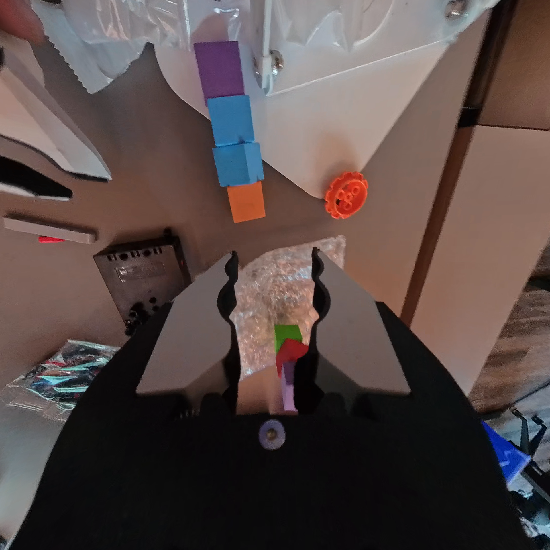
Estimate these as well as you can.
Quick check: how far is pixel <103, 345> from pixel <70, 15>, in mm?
The distance is about 211 millimetres.
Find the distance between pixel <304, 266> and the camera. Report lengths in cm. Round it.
I'd say 20 centimetres.
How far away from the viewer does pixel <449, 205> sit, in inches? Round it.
9 inches or so.
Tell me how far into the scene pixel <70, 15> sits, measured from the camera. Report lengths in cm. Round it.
12 centimetres or so.
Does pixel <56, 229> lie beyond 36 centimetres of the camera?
No.
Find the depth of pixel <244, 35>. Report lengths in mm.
Roughly 137 millimetres from the viewpoint.
